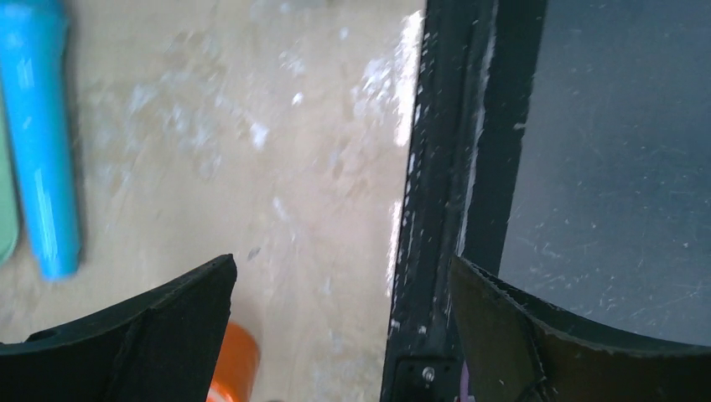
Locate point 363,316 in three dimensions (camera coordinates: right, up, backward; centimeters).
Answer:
(0.2, -11.7, -37.4)

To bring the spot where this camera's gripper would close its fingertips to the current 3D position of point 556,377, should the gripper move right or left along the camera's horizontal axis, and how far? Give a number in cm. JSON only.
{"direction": "right", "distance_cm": 4.6}

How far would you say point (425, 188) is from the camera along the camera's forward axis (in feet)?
1.161

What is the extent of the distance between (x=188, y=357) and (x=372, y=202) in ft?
0.847

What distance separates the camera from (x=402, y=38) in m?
0.325

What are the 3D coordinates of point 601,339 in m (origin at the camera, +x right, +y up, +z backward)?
(0.046, -0.026, -0.068)

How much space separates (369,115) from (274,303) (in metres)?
0.205

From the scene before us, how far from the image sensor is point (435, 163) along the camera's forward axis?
35.0cm

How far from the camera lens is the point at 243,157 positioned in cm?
32.4

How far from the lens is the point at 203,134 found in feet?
1.033

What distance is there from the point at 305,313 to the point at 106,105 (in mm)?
258

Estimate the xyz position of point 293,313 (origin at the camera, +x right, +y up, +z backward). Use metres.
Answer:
(-0.068, -0.110, -0.362)

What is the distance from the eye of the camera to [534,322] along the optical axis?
3.15 inches

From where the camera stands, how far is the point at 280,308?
0.358 m

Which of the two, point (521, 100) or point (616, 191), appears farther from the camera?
point (616, 191)

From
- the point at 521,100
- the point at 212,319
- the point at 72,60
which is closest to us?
the point at 212,319

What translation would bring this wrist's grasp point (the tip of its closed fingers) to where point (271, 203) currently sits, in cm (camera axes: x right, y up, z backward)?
(-7.6, 2.5, -18.8)

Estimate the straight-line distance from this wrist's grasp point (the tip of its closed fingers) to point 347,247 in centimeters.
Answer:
20.9

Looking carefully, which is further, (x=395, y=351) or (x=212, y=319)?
(x=395, y=351)

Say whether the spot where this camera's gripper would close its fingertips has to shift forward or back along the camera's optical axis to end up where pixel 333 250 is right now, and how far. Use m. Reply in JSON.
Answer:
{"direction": "forward", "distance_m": 0.206}

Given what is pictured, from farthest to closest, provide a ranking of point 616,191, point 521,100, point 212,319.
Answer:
point 616,191, point 521,100, point 212,319

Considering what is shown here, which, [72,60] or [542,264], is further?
[542,264]

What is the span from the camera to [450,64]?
0.332 meters

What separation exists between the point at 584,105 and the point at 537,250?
154 mm

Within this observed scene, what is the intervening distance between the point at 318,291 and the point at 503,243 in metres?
0.197

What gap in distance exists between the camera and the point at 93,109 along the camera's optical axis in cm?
29.7

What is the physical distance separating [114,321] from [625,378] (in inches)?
3.90
